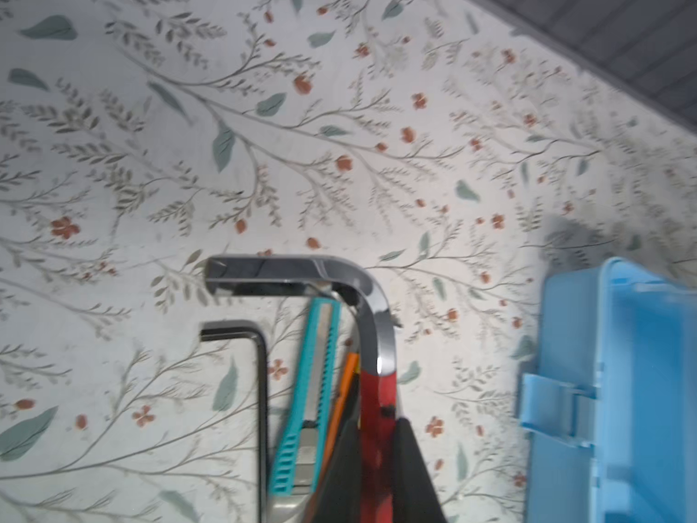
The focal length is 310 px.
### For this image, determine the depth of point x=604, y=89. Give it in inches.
approximately 15.5 inches

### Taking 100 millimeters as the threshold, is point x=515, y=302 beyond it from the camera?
yes

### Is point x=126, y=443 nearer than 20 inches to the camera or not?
yes

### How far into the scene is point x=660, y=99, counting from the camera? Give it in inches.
approximately 17.8 inches

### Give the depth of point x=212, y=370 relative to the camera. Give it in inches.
approximately 9.2 inches

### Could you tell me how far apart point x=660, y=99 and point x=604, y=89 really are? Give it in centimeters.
approximately 16.1 centimeters

